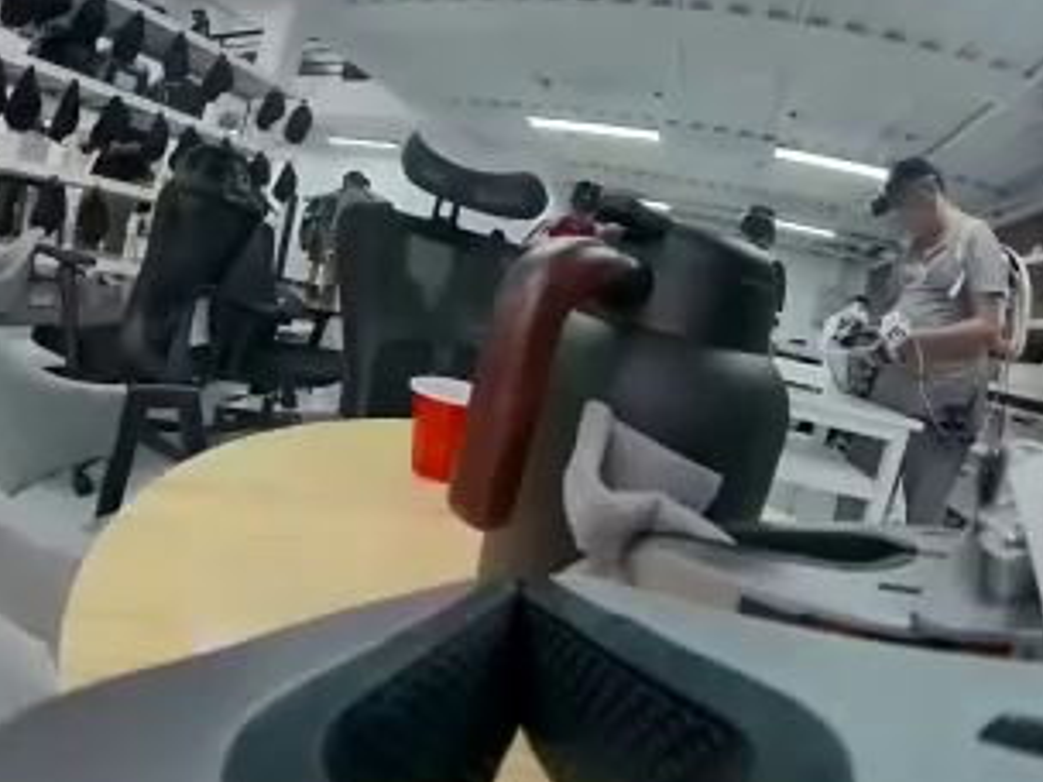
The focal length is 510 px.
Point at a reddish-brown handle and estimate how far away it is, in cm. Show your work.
Pixel: (578, 269)
Edge pixels: (451, 493), (597, 241)
Size in the image = sqrt((597 - 451)^2 + (493 - 241)^2) = 291 px
Actual size ≈ 10.8 cm
Depth = focal length * actual size / size in the image = 510 * 10.8 / 291 = 18.9 cm
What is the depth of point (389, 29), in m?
3.970
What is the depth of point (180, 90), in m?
2.351
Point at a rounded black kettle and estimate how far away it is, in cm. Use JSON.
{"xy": [646, 317], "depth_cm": 21.6}
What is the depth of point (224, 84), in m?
2.511
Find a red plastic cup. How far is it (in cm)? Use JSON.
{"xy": [440, 403], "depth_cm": 42.1}
